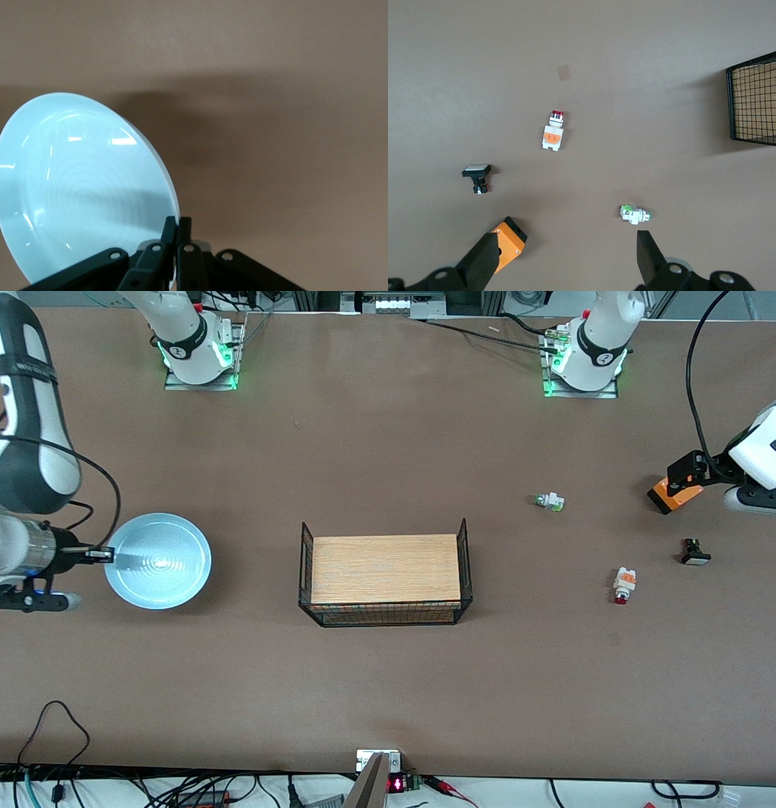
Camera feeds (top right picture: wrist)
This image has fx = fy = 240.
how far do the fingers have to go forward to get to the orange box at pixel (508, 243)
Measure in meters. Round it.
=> 0.30 m more.
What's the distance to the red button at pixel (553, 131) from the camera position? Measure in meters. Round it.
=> 0.48 m or so.
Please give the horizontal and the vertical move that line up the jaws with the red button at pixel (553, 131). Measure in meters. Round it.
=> Adjust 0.05 m left and 0.07 m up.
